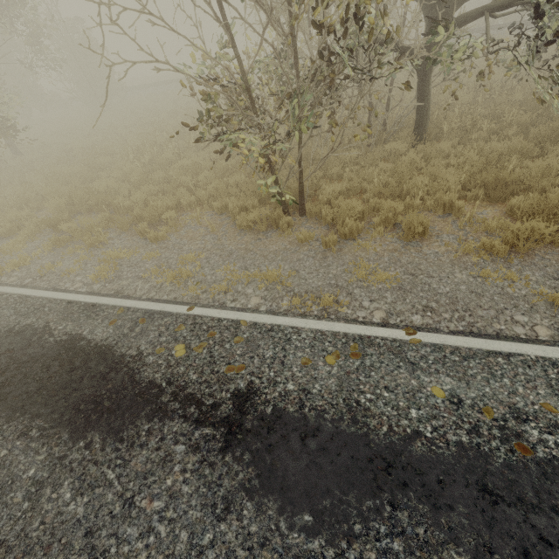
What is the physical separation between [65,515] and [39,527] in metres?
0.24

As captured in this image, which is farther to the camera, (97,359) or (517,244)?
(517,244)

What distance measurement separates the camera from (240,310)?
14.9 ft

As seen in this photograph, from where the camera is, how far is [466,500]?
93.7 inches

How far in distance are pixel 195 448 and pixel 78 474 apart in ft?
4.13

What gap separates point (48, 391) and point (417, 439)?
4.63m

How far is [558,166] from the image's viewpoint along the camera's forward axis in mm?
5930

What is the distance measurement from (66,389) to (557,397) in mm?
5838

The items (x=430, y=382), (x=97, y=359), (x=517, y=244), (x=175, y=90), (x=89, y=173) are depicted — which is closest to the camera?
(x=430, y=382)

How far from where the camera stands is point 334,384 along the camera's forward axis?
332cm

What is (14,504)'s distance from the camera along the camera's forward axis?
284 centimetres

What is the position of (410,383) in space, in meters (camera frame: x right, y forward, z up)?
(1.51, 3.21, -1.19)

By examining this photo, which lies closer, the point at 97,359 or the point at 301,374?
the point at 301,374

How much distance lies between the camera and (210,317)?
176 inches

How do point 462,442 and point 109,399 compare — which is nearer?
point 462,442

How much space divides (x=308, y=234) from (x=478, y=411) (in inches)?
156

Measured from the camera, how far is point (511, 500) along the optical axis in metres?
2.34

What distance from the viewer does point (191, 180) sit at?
9047 mm

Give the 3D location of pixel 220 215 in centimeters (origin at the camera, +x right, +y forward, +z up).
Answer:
(-155, 734, 168)

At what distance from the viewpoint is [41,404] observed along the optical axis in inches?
144

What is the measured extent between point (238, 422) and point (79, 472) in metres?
1.74

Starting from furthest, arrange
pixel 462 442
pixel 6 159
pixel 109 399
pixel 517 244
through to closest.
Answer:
1. pixel 6 159
2. pixel 517 244
3. pixel 109 399
4. pixel 462 442

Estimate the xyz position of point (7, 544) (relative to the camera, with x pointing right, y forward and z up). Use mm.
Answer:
(-2536, 2605, -2471)
